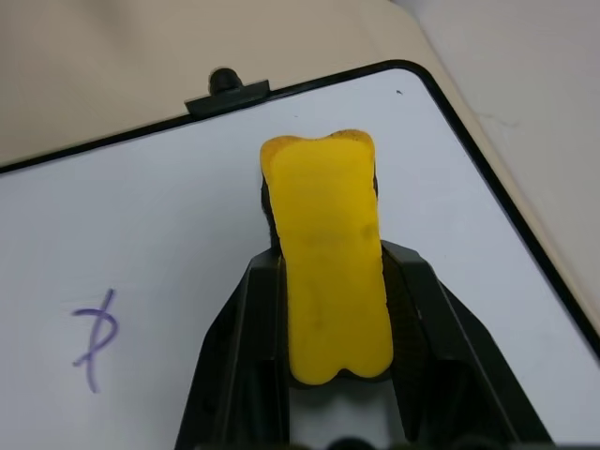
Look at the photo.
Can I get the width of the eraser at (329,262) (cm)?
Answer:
~2.3 cm
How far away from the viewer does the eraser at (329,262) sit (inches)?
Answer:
~3.5 in
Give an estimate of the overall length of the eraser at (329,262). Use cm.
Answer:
~6.0 cm
